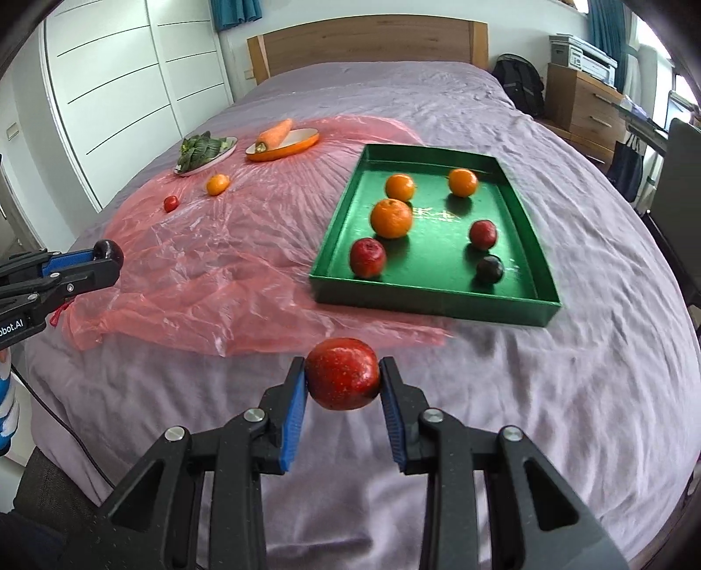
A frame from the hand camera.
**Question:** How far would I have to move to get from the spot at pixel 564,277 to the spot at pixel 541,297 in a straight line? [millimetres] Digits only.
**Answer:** 52

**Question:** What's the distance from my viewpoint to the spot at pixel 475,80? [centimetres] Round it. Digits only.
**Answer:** 91

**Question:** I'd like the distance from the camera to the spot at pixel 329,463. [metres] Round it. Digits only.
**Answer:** 0.15

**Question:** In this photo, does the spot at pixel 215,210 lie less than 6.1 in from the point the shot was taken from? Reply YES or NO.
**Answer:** NO

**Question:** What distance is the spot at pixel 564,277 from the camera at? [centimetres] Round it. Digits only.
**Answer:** 22

